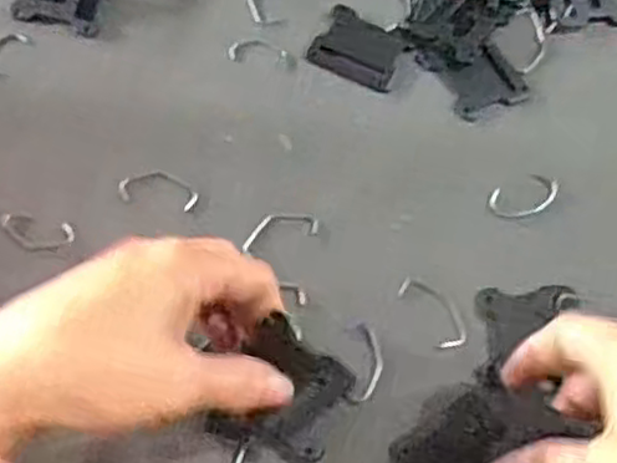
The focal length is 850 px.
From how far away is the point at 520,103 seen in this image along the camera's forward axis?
0.459m

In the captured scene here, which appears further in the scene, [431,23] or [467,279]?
[431,23]

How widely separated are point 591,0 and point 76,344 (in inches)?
14.75

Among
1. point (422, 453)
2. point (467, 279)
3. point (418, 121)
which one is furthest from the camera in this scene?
point (418, 121)

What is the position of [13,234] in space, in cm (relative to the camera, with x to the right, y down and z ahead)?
(-13.6, 0.1, 38.4)

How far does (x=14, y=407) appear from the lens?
0.245 m

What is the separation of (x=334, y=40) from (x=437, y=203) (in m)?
0.114

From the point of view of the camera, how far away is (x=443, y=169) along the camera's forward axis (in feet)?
1.420

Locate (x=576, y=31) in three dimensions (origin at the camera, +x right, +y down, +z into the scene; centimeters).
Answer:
(15.1, -11.3, 48.9)

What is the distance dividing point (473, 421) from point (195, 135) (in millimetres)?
189

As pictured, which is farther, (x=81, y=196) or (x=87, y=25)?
(x=87, y=25)

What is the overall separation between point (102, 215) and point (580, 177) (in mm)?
240

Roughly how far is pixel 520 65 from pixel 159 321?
0.281 metres

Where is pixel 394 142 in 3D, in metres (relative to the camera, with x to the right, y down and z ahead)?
(0.044, -0.046, 0.439)

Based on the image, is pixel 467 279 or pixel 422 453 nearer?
pixel 422 453

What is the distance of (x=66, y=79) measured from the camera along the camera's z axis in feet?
1.429

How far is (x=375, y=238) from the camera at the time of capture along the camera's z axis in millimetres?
408

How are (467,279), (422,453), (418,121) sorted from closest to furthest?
(422,453) → (467,279) → (418,121)

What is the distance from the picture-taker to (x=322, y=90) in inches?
17.76

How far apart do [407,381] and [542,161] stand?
0.479 feet

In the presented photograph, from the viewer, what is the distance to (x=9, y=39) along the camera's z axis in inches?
17.49

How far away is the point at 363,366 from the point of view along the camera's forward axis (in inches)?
14.63

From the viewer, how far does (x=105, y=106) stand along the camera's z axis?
16.82 inches
